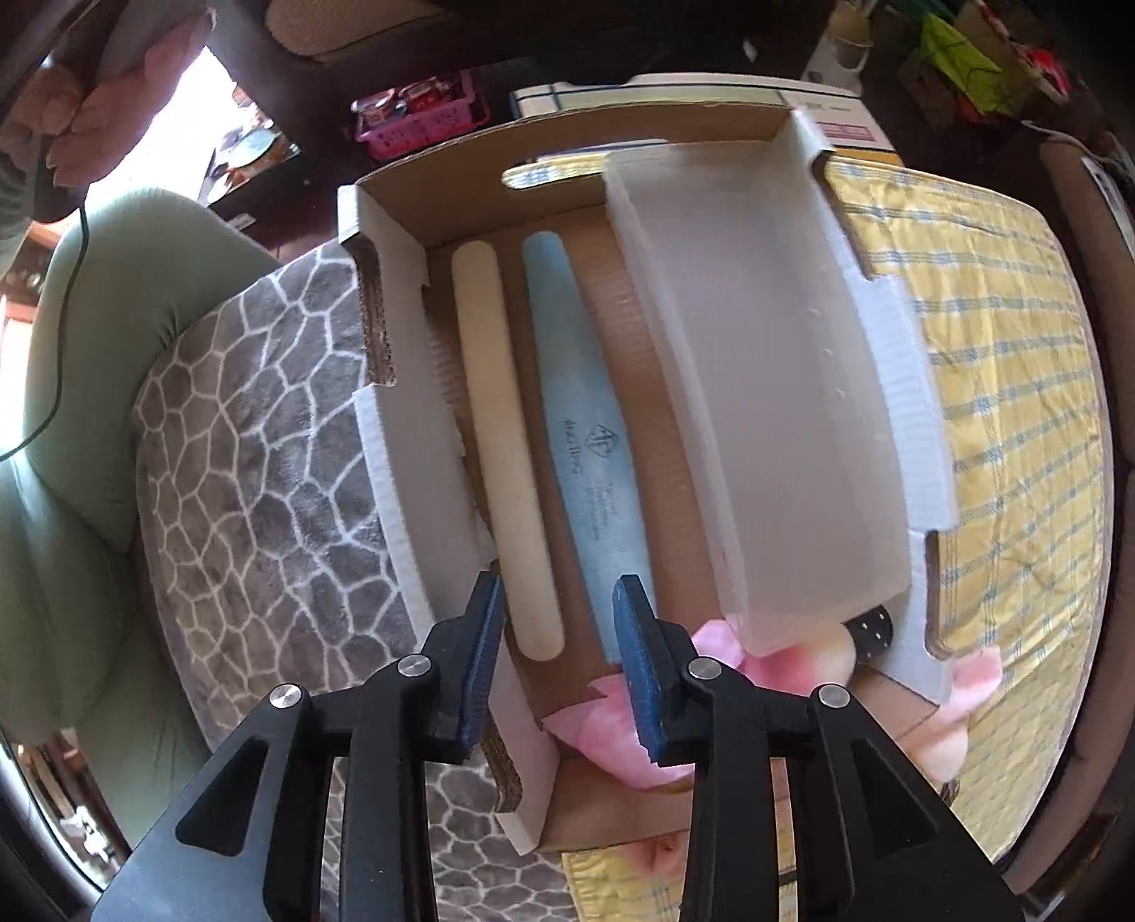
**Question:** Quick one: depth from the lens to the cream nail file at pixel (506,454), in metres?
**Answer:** About 0.168 metres.

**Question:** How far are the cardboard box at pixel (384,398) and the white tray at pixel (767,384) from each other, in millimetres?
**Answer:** About 121 millimetres.

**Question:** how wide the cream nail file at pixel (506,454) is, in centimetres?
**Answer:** About 2.0 centimetres.

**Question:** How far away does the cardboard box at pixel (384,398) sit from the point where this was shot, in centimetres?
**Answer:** About 12.0 centimetres.

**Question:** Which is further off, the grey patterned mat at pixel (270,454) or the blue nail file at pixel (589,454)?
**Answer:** The grey patterned mat.

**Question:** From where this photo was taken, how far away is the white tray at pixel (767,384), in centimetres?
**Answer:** About 13.0 centimetres.

